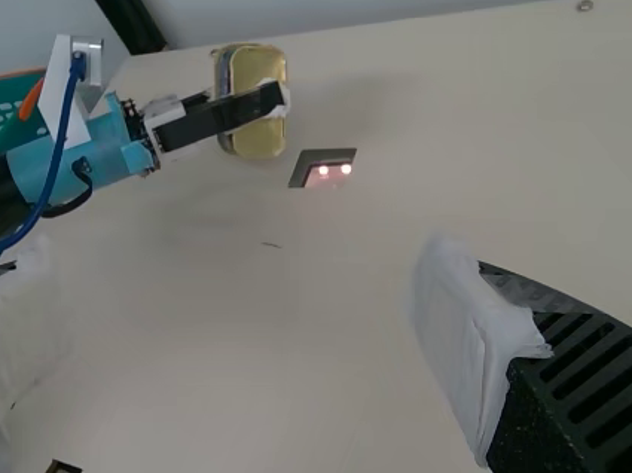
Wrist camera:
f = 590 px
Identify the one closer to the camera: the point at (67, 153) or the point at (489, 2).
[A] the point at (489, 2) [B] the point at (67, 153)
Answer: B
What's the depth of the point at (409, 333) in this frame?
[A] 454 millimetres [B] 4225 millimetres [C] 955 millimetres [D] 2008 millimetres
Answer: A
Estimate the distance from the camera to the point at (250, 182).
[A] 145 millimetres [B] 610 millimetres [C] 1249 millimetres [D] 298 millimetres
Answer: B
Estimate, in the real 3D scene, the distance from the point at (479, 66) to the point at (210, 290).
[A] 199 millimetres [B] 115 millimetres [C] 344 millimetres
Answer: C
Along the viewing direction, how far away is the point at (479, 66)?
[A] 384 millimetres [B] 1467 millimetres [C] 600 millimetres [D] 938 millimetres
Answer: C
